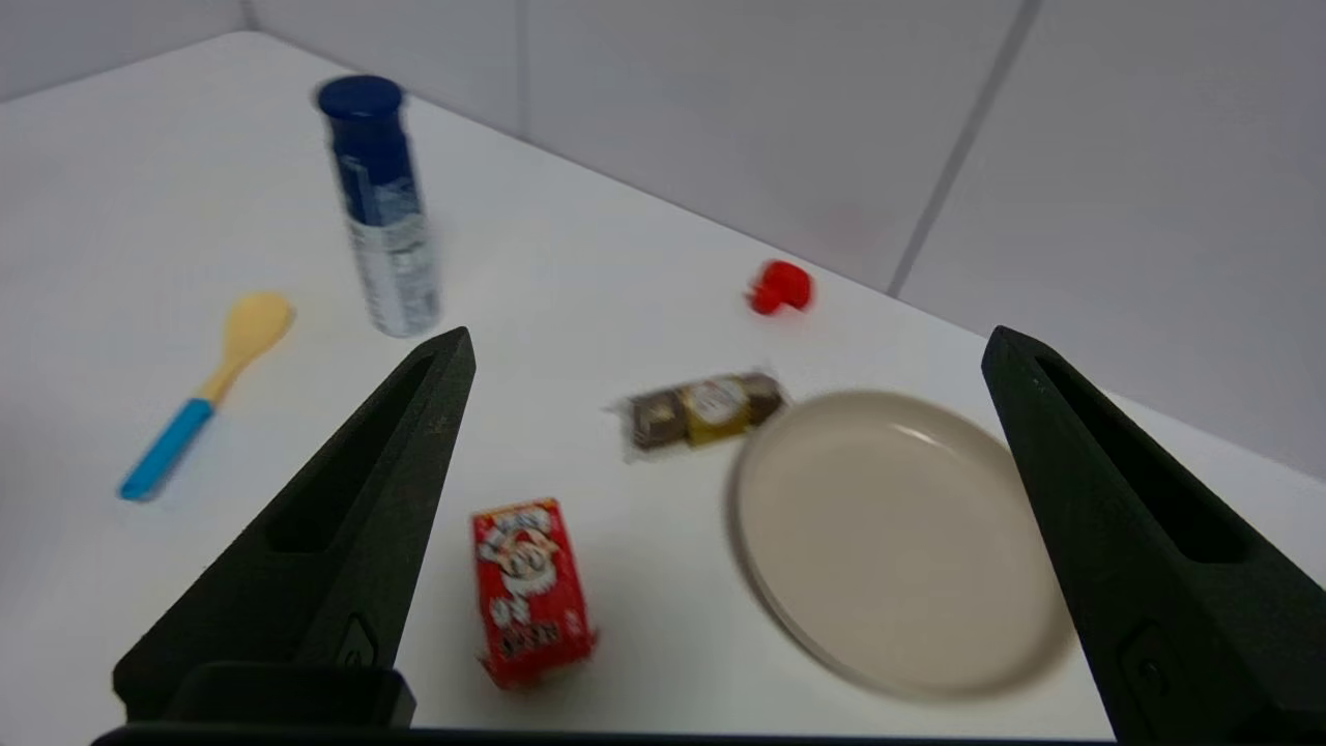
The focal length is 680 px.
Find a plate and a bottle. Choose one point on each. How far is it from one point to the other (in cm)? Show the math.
Plate: pixel (898, 539), depth ≈ 43.1 cm
Bottle: pixel (378, 206), depth ≈ 40.8 cm
Gap across the image ≈ 38.4 cm
Depth gap = 43.1 - 40.8 = 2.3 cm
Straight-line distance = sqrt(gap across the image^2 + depth gap^2) = sqrt(38.4^2 + 2.3^2) = 38.5 cm
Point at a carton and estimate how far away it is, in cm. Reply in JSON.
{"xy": [528, 590], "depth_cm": 35.0}
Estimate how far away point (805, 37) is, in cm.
50.6
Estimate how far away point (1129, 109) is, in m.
0.435
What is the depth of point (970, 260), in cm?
55.4
